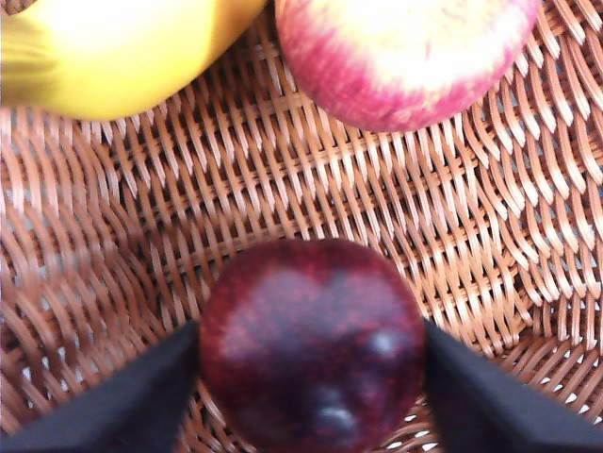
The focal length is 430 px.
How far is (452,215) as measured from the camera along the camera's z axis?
0.547 ft

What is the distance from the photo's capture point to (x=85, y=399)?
0.267 ft

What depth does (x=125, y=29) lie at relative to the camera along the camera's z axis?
0.343ft

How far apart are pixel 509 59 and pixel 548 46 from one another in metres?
0.038

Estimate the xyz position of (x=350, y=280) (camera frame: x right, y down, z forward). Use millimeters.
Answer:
(10, 13, 104)

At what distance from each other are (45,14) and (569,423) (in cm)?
12.8

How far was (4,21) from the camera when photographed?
0.083m

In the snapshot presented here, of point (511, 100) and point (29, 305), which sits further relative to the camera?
point (511, 100)

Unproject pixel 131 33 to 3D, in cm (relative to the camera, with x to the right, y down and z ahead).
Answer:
(-4.4, -4.8, 10.6)

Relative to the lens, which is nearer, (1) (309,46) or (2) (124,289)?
(1) (309,46)

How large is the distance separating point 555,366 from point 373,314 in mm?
92

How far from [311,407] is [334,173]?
9.2 centimetres

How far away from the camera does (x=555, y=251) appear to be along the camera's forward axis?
0.497 ft

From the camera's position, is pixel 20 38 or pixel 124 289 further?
pixel 124 289

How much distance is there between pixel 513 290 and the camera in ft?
0.545

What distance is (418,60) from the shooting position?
0.103 m

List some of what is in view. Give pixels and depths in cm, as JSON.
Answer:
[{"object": "plum", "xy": [312, 348], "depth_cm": 9.7}]

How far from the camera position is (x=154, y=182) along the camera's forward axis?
0.512 ft
